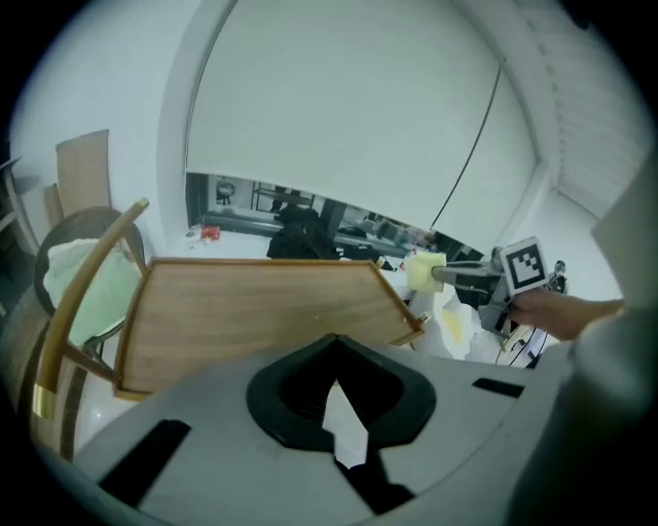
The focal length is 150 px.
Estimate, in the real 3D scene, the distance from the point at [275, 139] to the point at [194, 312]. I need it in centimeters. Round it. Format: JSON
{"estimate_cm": 75}
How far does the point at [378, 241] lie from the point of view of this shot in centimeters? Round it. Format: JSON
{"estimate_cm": 152}
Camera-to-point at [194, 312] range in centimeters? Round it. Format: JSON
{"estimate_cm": 22}
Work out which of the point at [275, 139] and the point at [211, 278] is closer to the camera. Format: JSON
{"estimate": "point at [211, 278]"}
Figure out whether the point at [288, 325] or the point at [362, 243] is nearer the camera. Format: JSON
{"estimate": "point at [288, 325]"}
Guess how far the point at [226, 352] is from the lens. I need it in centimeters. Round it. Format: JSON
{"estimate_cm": 20}
